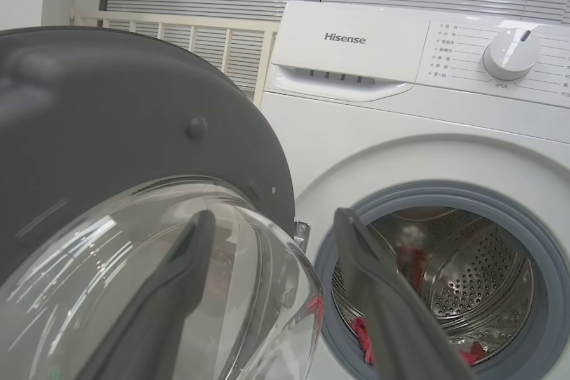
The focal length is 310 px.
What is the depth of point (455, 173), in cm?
40.0
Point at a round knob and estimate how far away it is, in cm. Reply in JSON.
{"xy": [515, 48], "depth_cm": 33.5}
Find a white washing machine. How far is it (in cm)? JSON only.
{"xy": [480, 128], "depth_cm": 37.1}
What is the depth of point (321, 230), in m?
0.471
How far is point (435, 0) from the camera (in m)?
1.210
